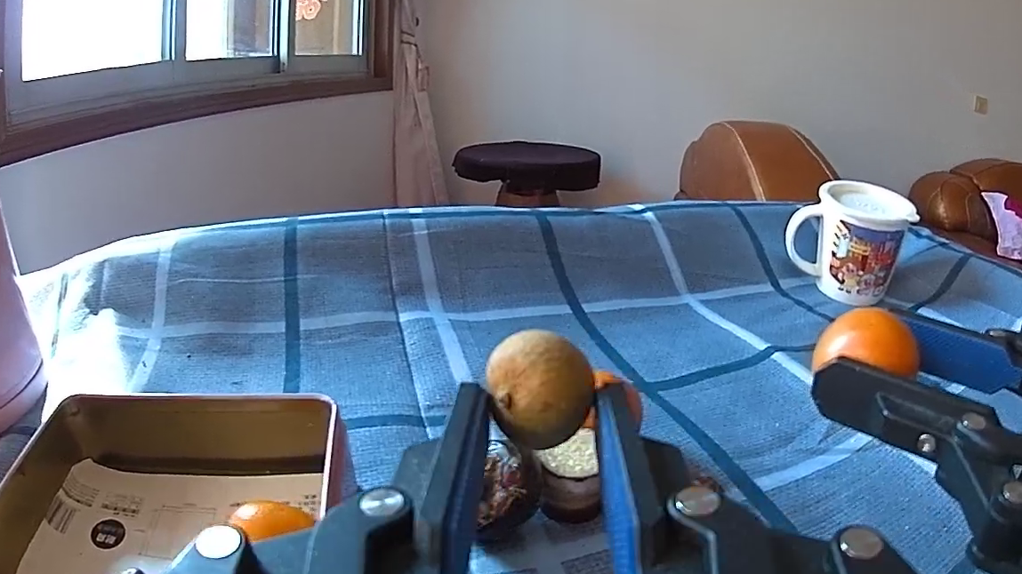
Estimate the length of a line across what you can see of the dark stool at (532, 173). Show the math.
Physical size ≈ 56.2 cm
Opposite edges: (456, 173), (599, 173)
Size in pixels = 599 - 456 = 143 px
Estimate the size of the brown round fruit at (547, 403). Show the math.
Physical size ≈ 2.6 cm
Opposite edges: (525, 331), (559, 443)
Size in pixels = √((559 - 525)² + (443 - 331)²) = 117 px
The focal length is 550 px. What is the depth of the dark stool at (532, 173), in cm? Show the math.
Depth = focal length · physical size / size in pixels = 550 · 56.2 / 143 = 216.2 cm
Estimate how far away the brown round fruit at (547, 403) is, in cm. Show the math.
Depth = focal length · physical size / size in pixels = 550 · 2.6 / 117 = 12.2 cm
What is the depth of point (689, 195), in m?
2.051
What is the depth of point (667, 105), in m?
2.435
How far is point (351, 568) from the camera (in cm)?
6.2
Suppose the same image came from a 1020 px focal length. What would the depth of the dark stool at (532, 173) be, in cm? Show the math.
Depth = focal length · physical size / size in pixels = 1020 · 56.2 / 143 = 400.9 cm
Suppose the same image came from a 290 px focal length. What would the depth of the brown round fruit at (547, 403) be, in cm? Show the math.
Depth = focal length · physical size / size in pixels = 290 · 2.6 / 117 = 6.4 cm
